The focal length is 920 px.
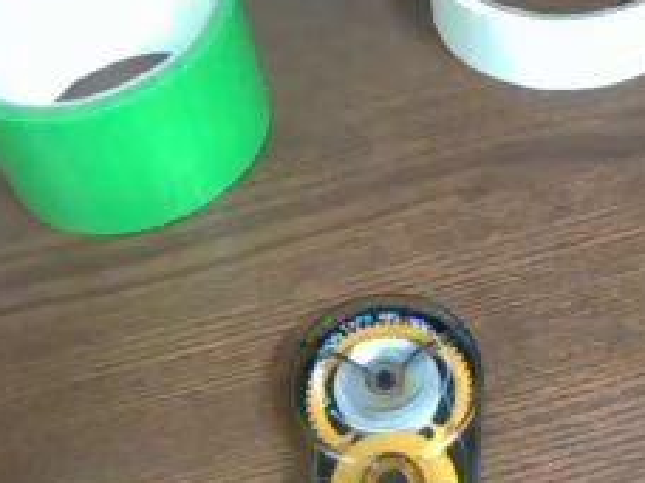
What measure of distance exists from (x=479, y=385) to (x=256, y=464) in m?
0.059

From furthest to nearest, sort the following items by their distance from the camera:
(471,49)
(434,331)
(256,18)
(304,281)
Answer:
(256,18) > (471,49) > (304,281) > (434,331)

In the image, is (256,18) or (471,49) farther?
(256,18)

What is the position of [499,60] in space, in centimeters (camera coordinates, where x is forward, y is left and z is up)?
(29.0, -5.6, 5.8)

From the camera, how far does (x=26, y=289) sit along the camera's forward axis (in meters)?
0.276

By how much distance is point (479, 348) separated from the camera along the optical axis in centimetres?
23.9

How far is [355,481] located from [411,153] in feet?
0.367

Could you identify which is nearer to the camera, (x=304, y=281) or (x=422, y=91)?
(x=304, y=281)

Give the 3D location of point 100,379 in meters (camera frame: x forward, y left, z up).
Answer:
(0.251, 0.060, -0.038)

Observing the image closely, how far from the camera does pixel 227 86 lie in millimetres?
264

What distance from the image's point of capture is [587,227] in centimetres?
25.5

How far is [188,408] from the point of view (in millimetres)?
241

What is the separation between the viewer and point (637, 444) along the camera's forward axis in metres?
0.215

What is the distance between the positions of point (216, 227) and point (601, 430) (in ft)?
0.410

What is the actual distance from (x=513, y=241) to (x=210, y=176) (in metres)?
0.091

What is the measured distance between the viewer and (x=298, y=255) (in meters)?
0.266

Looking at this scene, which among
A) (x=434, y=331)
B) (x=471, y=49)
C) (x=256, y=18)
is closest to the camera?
(x=434, y=331)

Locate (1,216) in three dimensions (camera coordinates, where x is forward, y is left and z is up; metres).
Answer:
(0.296, 0.103, 0.008)

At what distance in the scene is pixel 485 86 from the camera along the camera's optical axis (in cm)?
29.6

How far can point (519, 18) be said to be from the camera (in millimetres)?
275

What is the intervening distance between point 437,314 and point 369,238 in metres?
0.038
